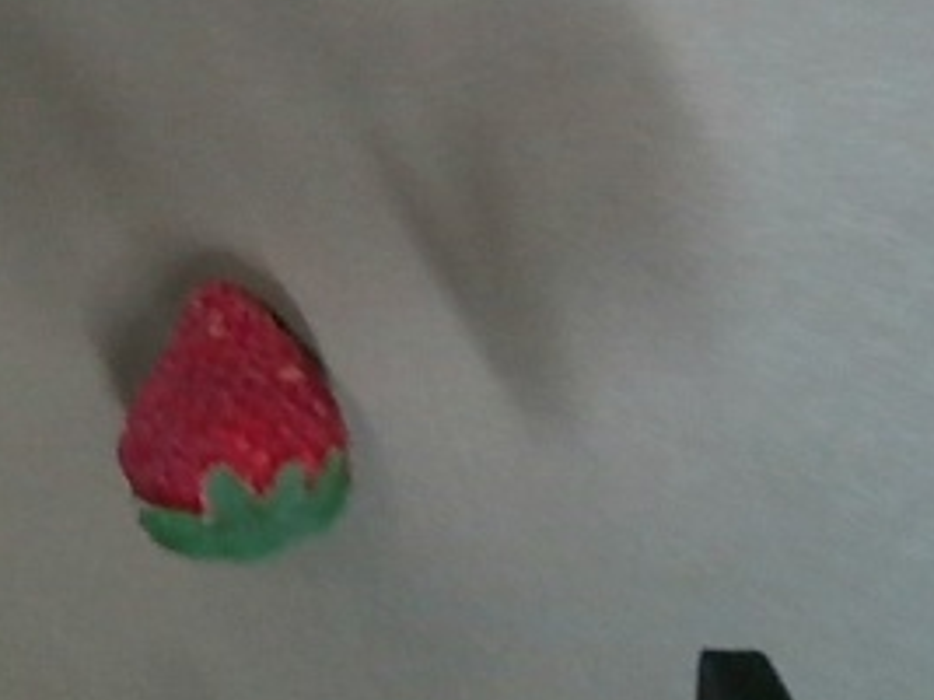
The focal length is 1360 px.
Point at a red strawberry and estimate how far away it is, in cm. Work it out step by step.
Location: (229, 449)
Opposite edges: (178, 324), (278, 548)
Span in pixels = √((278 - 178)² + (548 - 324)²) = 245 px
Physical span ≈ 3.5 cm
Distance from the camera = focal length · physical span / span in pixels = 1360 · 3.5 / 245 = 19.4 cm
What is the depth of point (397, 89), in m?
0.189
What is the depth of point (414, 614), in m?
0.214
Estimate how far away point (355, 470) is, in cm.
20.7
